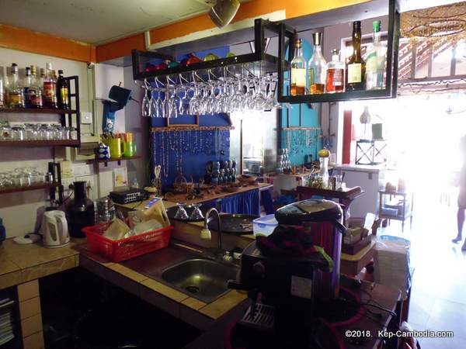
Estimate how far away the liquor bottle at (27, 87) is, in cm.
217.3
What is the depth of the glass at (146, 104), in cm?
224.2
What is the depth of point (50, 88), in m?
2.153
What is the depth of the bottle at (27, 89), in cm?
217.3
